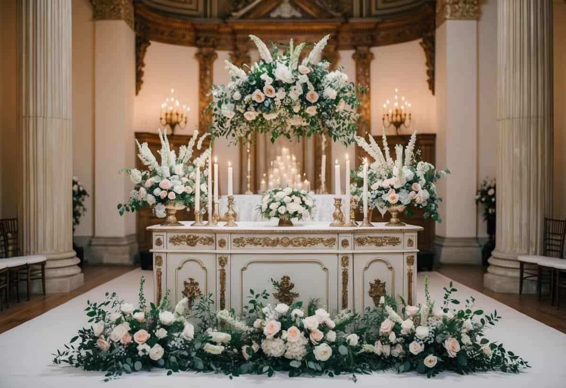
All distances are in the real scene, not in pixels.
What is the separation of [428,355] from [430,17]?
9.73 metres

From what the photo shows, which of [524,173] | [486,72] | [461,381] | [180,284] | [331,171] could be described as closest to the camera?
[461,381]

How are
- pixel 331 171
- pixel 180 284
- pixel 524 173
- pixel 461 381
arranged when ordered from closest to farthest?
pixel 461 381 → pixel 180 284 → pixel 524 173 → pixel 331 171

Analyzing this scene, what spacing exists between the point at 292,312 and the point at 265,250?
2.77 ft

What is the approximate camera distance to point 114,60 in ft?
38.2

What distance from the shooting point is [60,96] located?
27.6ft

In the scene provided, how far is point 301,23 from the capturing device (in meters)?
13.6

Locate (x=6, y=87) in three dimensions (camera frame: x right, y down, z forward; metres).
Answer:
(-5.17, -1.98, 10.08)

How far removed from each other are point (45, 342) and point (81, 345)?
1.01m

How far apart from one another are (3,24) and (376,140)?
828cm

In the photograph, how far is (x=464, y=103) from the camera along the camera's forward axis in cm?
1148

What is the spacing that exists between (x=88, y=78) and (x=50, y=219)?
14.7 ft

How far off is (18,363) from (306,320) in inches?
103

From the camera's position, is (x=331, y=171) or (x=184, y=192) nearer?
(x=184, y=192)

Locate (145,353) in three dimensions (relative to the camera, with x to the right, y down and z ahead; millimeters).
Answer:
(-1180, 1373, 4641)

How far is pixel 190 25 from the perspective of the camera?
44.0ft

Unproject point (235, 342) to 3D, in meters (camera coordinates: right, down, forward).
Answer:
(-0.43, 1.33, 4.82)

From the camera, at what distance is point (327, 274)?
5.48m

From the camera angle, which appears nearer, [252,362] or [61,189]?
[252,362]

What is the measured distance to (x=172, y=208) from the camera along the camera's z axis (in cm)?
597

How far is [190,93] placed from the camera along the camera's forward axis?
13.7 m

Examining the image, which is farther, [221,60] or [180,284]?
[221,60]

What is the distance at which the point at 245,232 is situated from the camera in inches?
215
